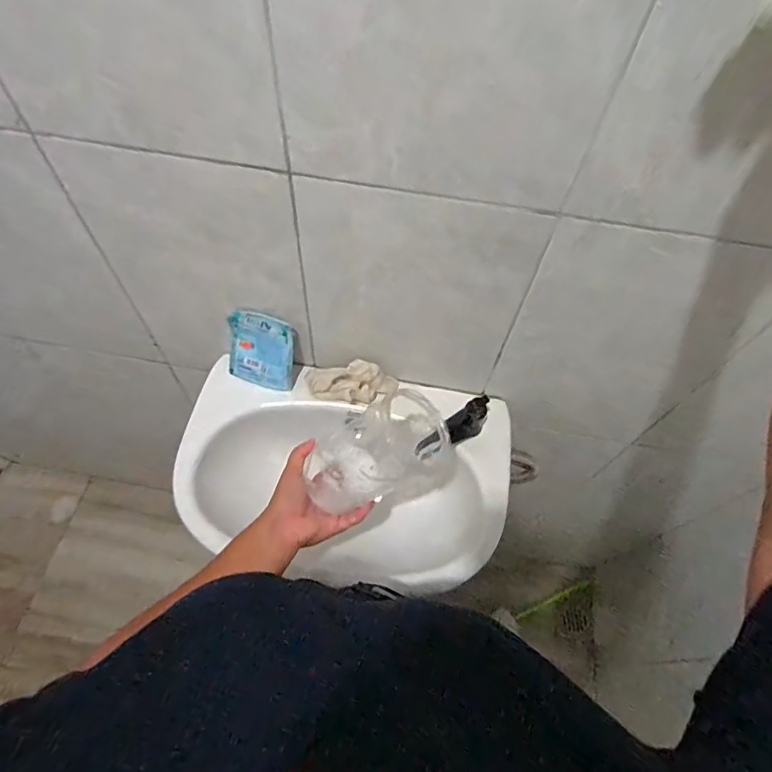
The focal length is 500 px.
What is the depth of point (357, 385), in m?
0.662
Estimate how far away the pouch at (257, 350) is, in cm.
68.2
